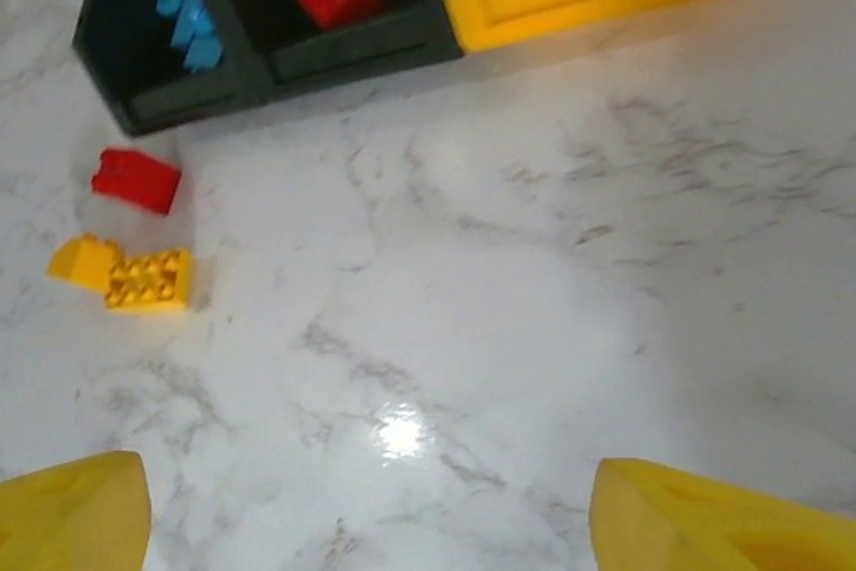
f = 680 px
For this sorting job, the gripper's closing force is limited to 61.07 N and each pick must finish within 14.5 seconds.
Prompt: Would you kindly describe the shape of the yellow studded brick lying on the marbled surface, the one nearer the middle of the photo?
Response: It is roughly rectangular, with rows of small raised studs.

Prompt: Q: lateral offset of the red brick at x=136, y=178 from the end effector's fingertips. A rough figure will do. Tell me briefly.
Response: Measured left/right from the fingertips, the red brick at x=136, y=178 sits 14 cm left.

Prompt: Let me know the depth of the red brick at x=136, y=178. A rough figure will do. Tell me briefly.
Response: The z-distance from the camera to the red brick at x=136, y=178 is 41 cm.

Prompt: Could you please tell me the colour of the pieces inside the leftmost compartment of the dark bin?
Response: Light blue

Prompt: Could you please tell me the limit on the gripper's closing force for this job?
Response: The gripper's closing force is limited to 61.07 N.

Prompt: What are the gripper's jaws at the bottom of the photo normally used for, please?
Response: They are normally used for grasping and holding objects.

